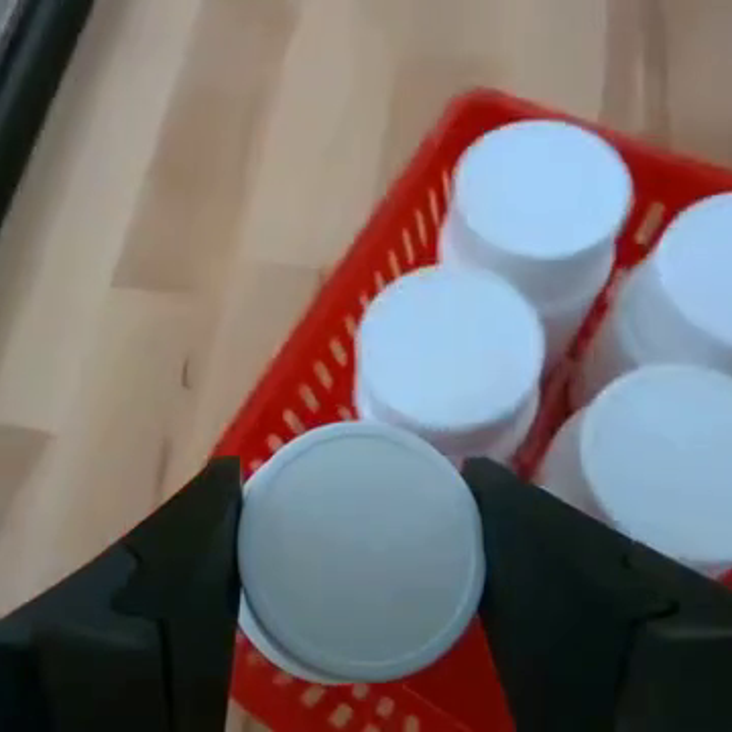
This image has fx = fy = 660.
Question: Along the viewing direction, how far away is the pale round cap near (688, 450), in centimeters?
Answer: 11 centimeters, roughly.

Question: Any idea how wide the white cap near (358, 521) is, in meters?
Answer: About 0.03 meters across.

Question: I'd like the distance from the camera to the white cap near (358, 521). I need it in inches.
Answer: About 4 inches.

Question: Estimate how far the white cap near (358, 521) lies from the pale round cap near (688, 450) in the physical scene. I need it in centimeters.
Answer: That's roughly 6 centimeters.

